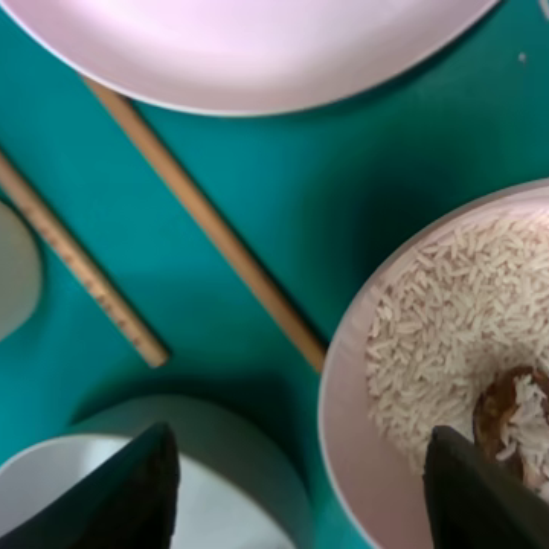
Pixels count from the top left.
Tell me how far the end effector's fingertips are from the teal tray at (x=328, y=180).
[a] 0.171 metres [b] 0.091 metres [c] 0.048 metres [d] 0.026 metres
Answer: b
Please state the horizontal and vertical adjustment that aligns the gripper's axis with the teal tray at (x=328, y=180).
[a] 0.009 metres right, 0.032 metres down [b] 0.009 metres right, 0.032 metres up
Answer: b
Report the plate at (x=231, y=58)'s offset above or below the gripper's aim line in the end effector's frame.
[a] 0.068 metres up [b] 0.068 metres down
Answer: a
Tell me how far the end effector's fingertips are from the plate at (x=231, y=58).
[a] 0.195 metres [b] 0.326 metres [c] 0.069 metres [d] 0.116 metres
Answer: d
